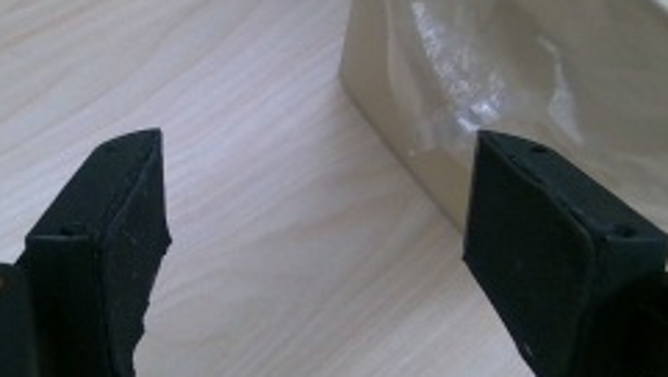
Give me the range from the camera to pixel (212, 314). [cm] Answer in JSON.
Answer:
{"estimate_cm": 23.0}
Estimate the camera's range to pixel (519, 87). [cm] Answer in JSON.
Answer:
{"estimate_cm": 16.2}
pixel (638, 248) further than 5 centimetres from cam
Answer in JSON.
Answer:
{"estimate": true}
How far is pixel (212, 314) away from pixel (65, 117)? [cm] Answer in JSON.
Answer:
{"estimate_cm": 10.9}
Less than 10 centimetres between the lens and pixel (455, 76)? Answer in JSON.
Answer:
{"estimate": false}
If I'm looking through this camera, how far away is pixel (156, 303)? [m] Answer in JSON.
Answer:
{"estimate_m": 0.228}
